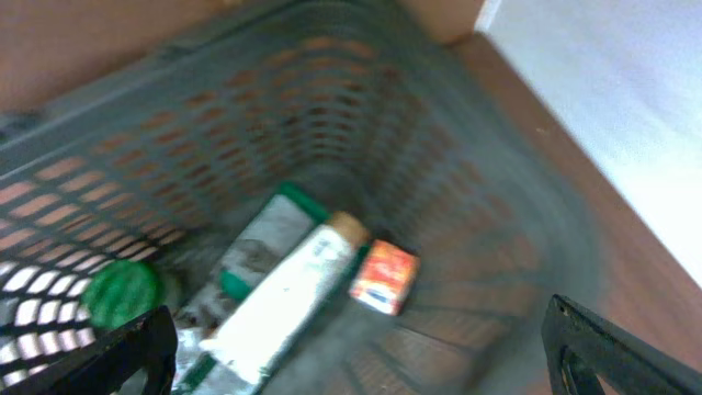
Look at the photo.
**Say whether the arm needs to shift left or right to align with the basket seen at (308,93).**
left

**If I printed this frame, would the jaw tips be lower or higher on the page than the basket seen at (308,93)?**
lower

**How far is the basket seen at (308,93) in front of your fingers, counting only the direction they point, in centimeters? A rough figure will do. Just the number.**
29

